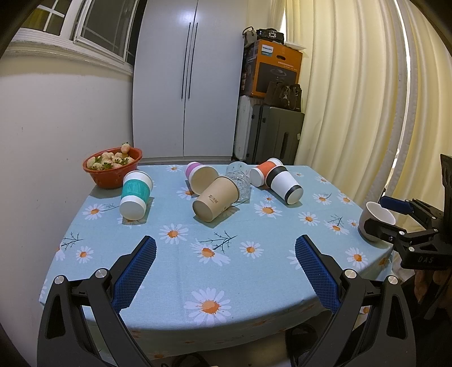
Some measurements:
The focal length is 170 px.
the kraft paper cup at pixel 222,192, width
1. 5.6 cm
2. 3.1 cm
1

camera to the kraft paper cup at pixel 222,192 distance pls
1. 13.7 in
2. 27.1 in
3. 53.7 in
1

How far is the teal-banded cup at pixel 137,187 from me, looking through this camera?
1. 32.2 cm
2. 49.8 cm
1

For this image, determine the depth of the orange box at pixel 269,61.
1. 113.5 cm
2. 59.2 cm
1

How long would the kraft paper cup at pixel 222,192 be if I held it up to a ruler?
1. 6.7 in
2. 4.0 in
2

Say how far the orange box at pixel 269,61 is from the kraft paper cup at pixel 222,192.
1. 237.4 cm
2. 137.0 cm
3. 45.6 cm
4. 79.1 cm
2

